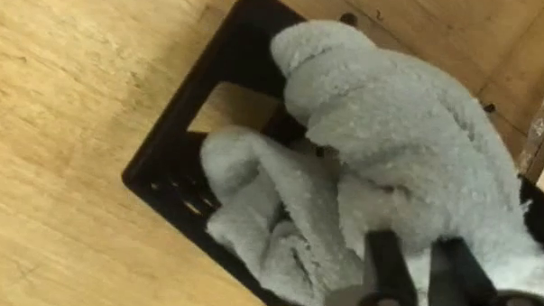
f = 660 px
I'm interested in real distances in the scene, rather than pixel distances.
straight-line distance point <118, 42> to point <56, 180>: 7.8 centimetres.
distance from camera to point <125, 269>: 36.1 centimetres.
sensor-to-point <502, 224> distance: 16.9 centimetres.
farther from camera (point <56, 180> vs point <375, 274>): Point <56, 180>.
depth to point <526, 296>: 12.6 centimetres.
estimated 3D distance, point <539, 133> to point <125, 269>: 23.8 centimetres.
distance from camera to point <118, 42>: 32.6 centimetres.
